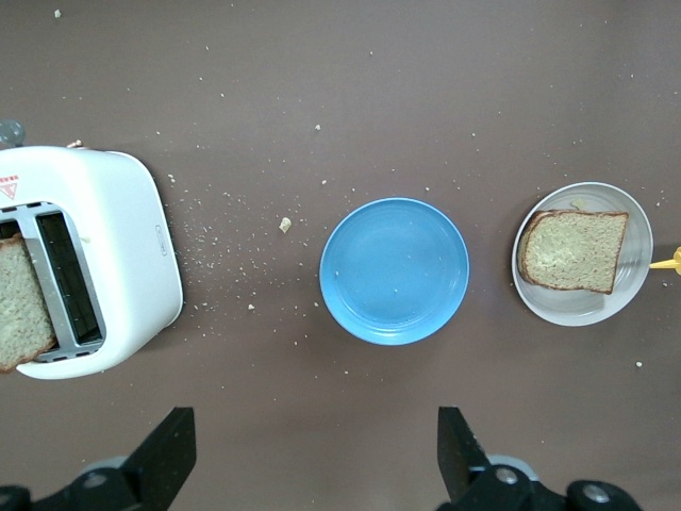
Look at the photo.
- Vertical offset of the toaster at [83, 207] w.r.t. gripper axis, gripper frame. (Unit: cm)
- up by 9.2 centimeters
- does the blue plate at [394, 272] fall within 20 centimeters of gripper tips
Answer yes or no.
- no
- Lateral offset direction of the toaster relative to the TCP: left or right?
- left
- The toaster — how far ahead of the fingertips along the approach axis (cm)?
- 21.4 centimeters
